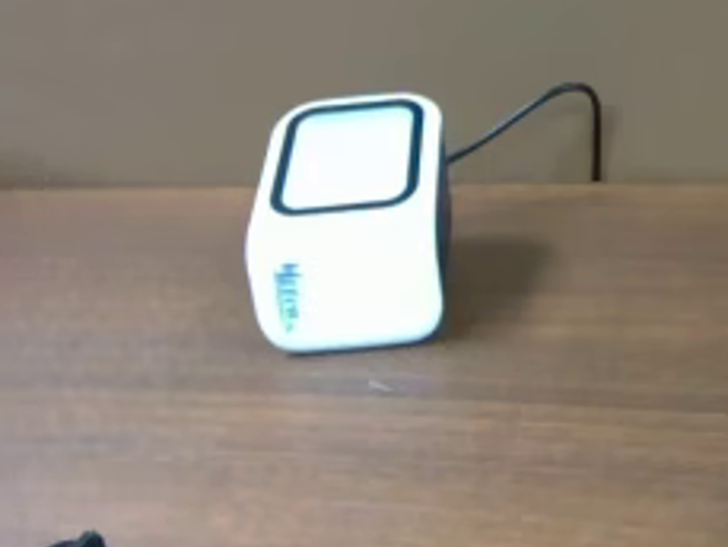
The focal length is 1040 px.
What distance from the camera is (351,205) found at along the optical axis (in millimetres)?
503

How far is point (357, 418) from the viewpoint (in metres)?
0.463

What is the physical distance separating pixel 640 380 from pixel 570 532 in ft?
0.316

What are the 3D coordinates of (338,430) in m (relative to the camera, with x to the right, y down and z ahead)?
(-0.008, 0.066, 0.456)

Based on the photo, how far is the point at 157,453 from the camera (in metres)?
0.472

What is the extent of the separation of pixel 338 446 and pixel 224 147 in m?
0.335

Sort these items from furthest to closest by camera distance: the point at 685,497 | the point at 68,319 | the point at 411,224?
the point at 68,319 > the point at 411,224 > the point at 685,497

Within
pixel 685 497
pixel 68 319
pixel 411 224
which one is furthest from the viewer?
pixel 68 319

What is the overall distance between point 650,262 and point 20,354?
0.324m

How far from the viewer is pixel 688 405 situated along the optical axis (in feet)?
1.366

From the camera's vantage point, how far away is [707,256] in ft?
1.724

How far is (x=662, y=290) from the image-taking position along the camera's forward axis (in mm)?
502

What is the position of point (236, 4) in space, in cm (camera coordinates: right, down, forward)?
(-7.5, -16.8, 67.2)

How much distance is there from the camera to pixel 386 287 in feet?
1.627

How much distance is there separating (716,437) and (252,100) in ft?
1.354

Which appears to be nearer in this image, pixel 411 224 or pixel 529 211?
pixel 411 224

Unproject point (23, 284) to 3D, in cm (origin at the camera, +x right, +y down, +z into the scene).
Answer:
(-18.8, 0.5, 65.6)

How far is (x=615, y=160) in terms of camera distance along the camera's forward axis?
62.6cm

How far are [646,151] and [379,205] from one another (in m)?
0.204

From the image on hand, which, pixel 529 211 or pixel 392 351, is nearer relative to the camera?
pixel 392 351

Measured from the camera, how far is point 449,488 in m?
0.407

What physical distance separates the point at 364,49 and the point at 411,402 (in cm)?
27.3

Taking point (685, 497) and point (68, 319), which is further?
point (68, 319)
